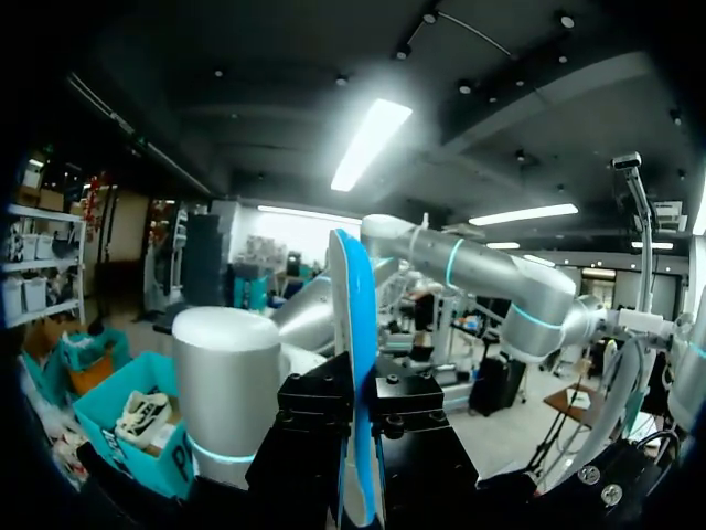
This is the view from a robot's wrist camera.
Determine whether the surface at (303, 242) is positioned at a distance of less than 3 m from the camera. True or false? false
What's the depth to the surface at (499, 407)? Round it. about 1.7 m
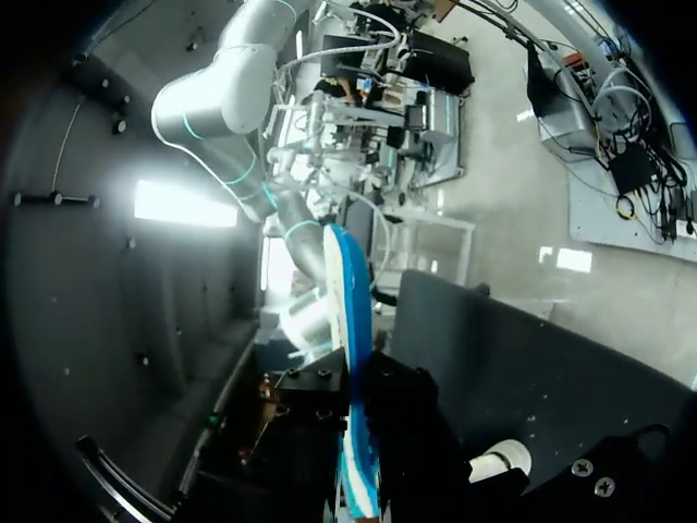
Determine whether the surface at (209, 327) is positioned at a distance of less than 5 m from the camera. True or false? true
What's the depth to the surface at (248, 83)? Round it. about 0.2 m
